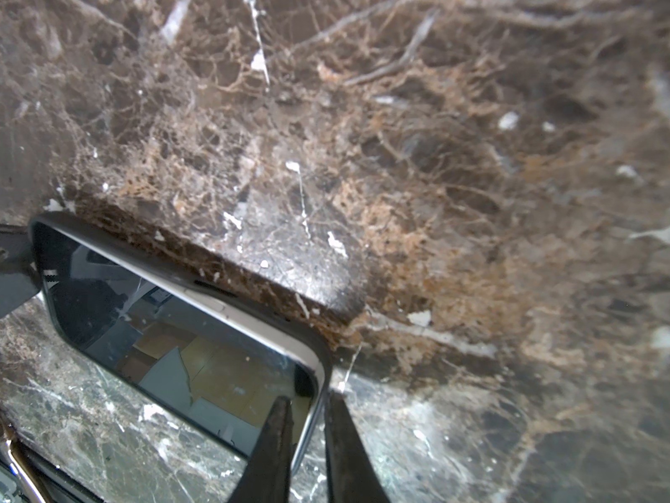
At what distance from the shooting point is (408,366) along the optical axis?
103 mm

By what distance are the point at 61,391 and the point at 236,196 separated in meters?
0.199

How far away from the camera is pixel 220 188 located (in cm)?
10.2

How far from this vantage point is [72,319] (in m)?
0.132

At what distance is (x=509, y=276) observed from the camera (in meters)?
0.087

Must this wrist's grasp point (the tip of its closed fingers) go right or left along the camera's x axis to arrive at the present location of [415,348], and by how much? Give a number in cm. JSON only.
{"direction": "right", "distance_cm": 3.7}

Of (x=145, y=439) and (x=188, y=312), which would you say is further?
(x=145, y=439)

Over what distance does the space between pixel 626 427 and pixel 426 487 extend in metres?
0.067

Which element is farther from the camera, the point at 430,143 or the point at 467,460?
the point at 467,460

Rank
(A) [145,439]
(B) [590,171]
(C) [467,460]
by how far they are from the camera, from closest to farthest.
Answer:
(B) [590,171]
(C) [467,460]
(A) [145,439]

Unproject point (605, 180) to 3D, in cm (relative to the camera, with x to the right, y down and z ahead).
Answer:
(6.6, -1.6, 7.5)

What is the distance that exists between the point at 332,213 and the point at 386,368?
0.185 ft

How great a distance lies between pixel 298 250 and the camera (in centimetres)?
10.1

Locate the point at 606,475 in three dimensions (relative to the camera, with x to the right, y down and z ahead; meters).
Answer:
(0.083, 0.065, 0.096)

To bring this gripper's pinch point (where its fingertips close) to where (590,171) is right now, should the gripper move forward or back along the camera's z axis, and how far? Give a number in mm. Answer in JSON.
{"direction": "back", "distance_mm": 19}

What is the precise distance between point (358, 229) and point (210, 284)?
0.215ft

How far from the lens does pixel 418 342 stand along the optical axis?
9.9 centimetres

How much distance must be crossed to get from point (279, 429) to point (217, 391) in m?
0.060

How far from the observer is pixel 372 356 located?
0.346 ft

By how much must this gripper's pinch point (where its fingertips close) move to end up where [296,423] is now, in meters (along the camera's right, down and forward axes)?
(-0.005, 0.014, 0.017)

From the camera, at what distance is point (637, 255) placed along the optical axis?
0.256 feet

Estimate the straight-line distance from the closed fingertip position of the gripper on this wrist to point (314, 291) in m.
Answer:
0.038

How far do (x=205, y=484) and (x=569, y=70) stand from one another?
0.748 feet

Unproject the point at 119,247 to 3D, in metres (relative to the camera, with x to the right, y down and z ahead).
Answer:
(-0.094, -0.002, 0.114)

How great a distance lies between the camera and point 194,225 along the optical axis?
0.110 metres

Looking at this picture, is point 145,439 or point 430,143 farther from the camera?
point 145,439

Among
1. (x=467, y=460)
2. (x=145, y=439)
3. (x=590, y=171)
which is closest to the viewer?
(x=590, y=171)
